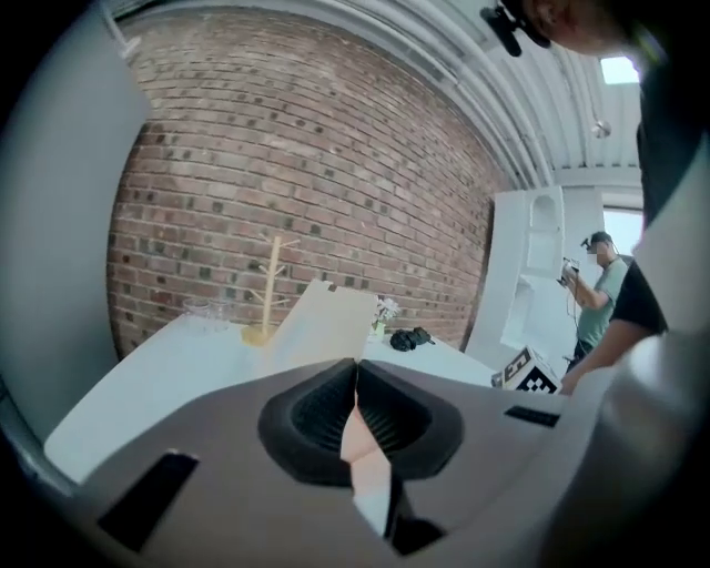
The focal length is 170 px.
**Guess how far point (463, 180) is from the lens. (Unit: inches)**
37.9

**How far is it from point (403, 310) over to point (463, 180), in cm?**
101.2

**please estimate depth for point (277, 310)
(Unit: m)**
0.612

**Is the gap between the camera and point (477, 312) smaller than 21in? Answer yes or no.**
No.

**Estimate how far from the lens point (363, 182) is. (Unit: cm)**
66.9

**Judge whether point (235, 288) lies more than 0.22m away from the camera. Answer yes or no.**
Yes.

